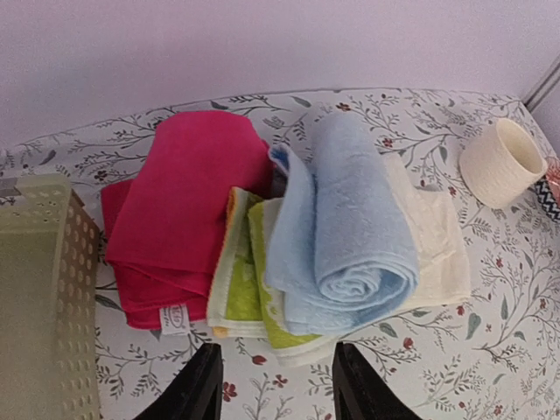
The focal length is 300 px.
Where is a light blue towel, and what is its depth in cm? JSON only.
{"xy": [343, 262], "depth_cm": 17.7}
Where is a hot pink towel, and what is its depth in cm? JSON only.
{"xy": [166, 238], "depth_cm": 21.5}
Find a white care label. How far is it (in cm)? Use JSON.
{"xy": [173, 317], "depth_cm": 23.5}
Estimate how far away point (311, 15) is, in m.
0.282
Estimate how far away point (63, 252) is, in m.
0.179
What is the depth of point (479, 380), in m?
0.234
